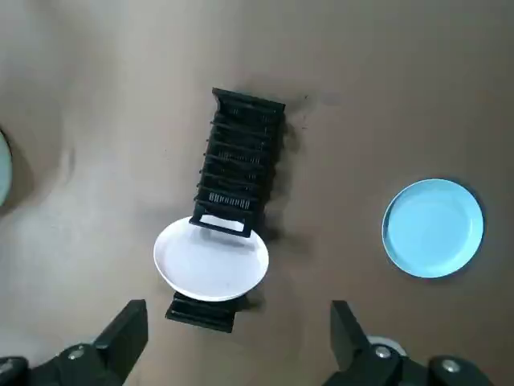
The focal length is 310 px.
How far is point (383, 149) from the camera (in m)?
0.57
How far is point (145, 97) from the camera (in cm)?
57.3
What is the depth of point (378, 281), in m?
0.59
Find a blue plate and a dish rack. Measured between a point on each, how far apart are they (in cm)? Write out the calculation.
Blue plate: pixel (432, 225), depth ≈ 57.8 cm
Dish rack: pixel (246, 132), depth ≈ 54.2 cm
Difference in the image plane ≈ 38.3 cm
Depth difference = 57.8 - 54.2 = 3.6 cm
Distance = √(difference in the image plane² + depth difference²) = √(38.3² + 3.6²) = 38.5 cm
